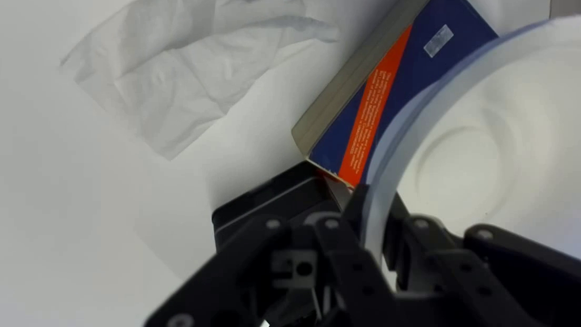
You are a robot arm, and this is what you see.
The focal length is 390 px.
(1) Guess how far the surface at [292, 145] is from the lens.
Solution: Around 39.9 cm.
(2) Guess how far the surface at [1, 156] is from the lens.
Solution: Around 34.3 cm.
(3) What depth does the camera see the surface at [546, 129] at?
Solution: Around 18.1 cm.
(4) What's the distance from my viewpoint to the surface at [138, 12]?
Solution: Around 31.3 cm.
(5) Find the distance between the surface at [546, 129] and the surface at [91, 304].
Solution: Around 46.2 cm.
